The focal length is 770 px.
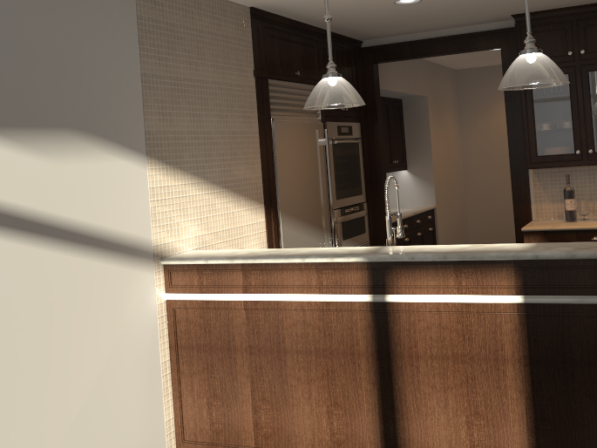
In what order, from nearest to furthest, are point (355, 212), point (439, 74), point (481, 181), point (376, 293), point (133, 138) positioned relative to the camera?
point (376, 293)
point (133, 138)
point (355, 212)
point (439, 74)
point (481, 181)

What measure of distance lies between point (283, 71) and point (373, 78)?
1.70 m

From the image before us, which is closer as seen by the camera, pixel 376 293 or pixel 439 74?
pixel 376 293

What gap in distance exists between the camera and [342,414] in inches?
147

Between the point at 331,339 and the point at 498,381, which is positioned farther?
the point at 331,339

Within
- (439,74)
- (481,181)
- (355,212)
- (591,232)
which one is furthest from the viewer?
(481,181)

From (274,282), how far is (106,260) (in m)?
0.81

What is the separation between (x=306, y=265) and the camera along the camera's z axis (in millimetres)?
3725

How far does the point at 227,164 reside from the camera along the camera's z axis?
4696 millimetres

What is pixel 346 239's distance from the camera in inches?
250

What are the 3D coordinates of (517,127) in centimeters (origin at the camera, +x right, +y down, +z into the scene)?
(185, -81, 643)

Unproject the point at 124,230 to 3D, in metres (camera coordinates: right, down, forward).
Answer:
(-0.85, 0.03, 3.79)

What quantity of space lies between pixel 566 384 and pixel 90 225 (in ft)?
7.20

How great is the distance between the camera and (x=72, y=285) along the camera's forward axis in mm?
3458

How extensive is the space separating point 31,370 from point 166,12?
78.8 inches

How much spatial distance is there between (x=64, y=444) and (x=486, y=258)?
1971 mm

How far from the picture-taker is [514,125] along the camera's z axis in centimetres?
644

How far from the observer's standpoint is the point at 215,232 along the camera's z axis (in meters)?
4.55

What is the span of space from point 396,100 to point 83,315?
5849mm

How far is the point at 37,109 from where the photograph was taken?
3267 mm

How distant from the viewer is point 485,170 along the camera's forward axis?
10.1 m

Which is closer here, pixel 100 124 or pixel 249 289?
pixel 100 124

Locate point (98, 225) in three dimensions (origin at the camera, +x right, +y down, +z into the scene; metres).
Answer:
(-0.93, 0.00, 3.62)
